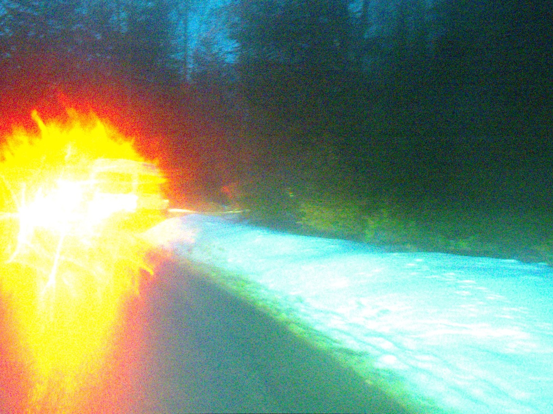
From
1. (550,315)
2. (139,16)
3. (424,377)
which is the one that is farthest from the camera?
(139,16)

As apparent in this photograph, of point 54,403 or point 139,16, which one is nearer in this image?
point 54,403

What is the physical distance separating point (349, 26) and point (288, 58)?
2.14m

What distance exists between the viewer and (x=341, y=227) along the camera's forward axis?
86.9 feet

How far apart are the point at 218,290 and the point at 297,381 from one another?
26.3 ft

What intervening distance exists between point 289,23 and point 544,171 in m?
15.7

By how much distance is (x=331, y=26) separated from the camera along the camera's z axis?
109 ft

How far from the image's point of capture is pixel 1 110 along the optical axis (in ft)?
260

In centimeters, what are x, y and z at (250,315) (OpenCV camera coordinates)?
(-31, 125, 1380)

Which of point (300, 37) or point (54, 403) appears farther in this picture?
point (300, 37)

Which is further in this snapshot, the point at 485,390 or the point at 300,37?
the point at 300,37

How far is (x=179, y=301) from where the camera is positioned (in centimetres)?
1544

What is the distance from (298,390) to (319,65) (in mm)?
24970

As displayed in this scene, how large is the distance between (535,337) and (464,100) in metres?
10.3

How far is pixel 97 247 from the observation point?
2604 centimetres

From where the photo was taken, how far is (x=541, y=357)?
9908 mm

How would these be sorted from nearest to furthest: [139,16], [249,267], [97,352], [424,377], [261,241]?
[424,377] < [97,352] < [249,267] < [261,241] < [139,16]

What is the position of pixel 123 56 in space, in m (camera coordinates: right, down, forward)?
(-9.53, -9.32, 73.72)

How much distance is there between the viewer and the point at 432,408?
26.4 feet

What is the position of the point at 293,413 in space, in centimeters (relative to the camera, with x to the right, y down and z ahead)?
(11, 136, 781)

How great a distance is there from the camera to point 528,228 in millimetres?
19853

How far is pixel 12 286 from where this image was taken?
17.7 m

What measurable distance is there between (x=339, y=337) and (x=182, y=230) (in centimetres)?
2227
